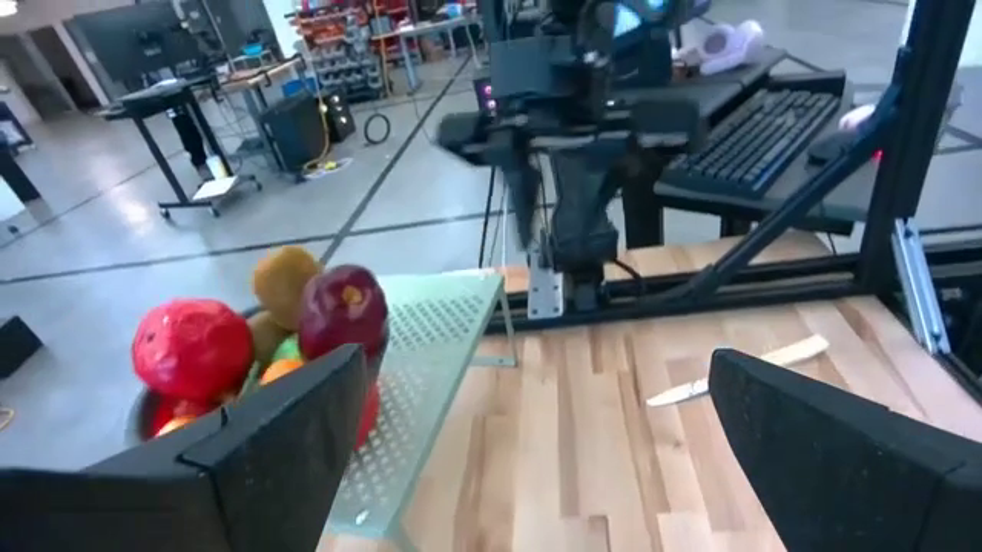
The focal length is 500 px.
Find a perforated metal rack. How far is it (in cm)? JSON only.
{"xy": [441, 305], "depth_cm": 54.9}
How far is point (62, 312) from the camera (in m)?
2.863
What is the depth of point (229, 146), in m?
4.230
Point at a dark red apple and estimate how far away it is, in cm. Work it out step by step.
Location: (342, 308)
Endpoints: (301, 305), (387, 329)
Apparent size = sqrt((387 - 301)^2 + (329 - 305)^2) = 89 px
Actual size: about 6.2 cm
Depth = focal length * actual size / apparent size = 500 * 6.2 / 89 = 34.8 cm
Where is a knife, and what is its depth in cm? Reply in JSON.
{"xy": [809, 347], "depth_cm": 56.6}
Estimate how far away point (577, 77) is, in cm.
32.5
